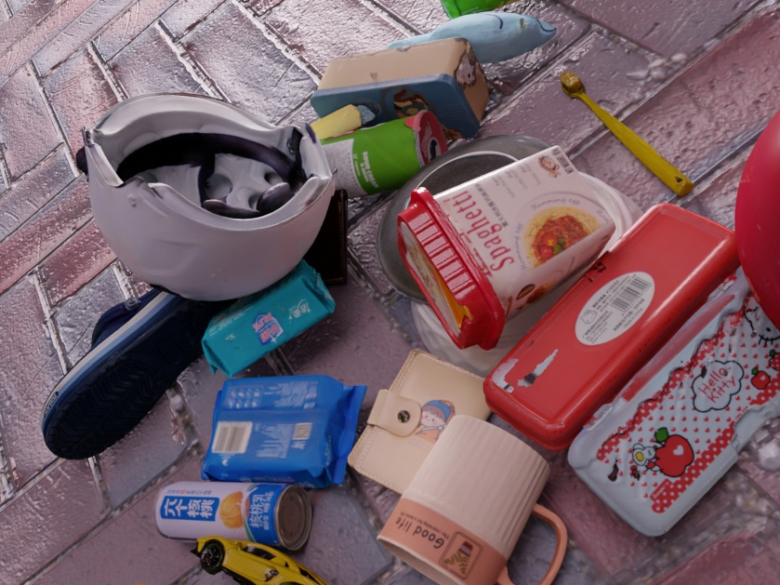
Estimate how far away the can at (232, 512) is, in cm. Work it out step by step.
Edges: (154, 504), (312, 520)
Actual size ~ 13.5 cm
Size in the image = sqrt((312 - 154)**2 + (520 - 504)**2) = 159 px
Focal length ~ 850 px
Depth = focal length * actual size / size in the image = 850 * 13.5 / 159 = 72.2 cm
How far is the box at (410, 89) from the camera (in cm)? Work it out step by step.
Edges: (325, 69), (489, 97)
Actual size ~ 17.0 cm
Size in the image = sqrt((489 - 325)**2 + (97 - 69)**2) = 166 px
Depth = focal length * actual size / size in the image = 850 * 17.0 / 166 = 87.0 cm
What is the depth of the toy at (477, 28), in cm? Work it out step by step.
Edges: (388, 46), (554, 26)
Actual size ~ 16.9 cm
Size in the image = sqrt((554 - 388)**2 + (46 - 26)**2) = 167 px
Depth = focal length * actual size / size in the image = 850 * 16.9 / 167 = 86.0 cm
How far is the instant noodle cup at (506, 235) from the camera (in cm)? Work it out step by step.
Edges: (426, 303), (583, 176)
Actual size ~ 14.7 cm
Size in the image = sqrt((583 - 426)**2 + (303 - 176)**2) = 202 px
Depth = focal length * actual size / size in the image = 850 * 14.7 / 202 = 61.9 cm
